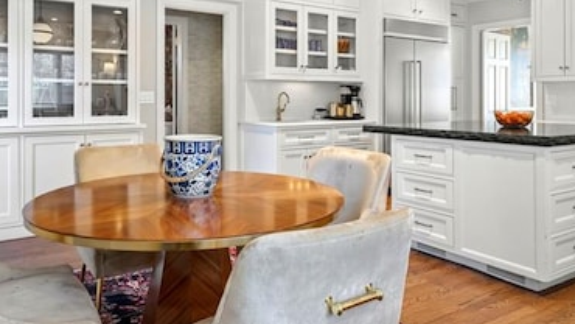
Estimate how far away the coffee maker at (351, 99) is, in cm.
563.3
